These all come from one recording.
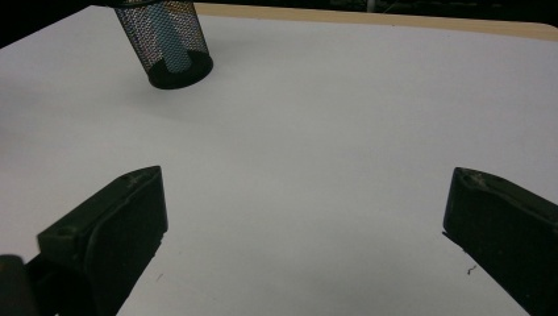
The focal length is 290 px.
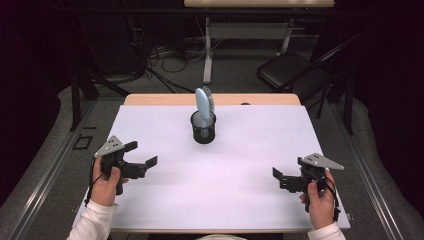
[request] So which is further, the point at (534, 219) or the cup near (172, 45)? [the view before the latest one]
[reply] cup near (172, 45)
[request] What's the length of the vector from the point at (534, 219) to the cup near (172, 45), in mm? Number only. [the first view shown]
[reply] 324
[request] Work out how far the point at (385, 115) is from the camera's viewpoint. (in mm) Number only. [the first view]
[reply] 267
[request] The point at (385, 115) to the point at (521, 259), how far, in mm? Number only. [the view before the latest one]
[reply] 217
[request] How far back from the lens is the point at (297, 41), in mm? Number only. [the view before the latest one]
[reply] 380
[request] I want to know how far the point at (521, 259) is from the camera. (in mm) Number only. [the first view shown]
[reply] 64
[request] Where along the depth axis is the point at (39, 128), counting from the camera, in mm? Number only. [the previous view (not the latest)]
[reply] 318
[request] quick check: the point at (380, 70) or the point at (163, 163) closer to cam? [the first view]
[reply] point at (163, 163)
